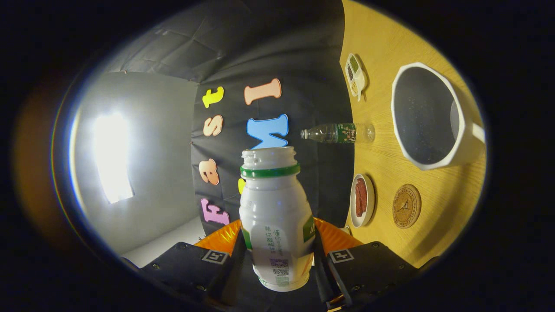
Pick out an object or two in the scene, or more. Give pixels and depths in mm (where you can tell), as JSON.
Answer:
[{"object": "small divided white tray", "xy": [355, 74], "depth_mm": 320}, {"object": "bright lit panel", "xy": [112, 156]}, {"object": "black booth wall", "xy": [260, 52]}, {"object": "clear plastic water bottle", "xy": [340, 133]}, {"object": "round brown coaster", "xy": [406, 206]}, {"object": "white angular cup", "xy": [427, 115]}]

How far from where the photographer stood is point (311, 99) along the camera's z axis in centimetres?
75.4

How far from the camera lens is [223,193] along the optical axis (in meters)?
1.02

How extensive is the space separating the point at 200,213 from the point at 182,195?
0.31 m

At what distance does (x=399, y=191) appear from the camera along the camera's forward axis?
0.17 m

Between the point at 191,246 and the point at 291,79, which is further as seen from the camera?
the point at 291,79

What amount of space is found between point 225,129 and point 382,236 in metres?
1.09

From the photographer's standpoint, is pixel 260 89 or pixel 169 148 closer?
pixel 260 89

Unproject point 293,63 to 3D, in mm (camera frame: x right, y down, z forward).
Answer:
(74, -739, 714)

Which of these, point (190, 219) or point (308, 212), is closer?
point (308, 212)

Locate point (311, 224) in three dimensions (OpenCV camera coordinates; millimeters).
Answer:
(23, 55, 96)

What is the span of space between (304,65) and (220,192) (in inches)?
48.14

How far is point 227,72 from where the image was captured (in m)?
0.86

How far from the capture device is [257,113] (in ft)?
2.88

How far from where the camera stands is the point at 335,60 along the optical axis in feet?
2.10

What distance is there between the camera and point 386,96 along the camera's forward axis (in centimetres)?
19.5

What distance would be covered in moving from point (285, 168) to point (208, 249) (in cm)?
8.0

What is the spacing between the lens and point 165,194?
1.04 m
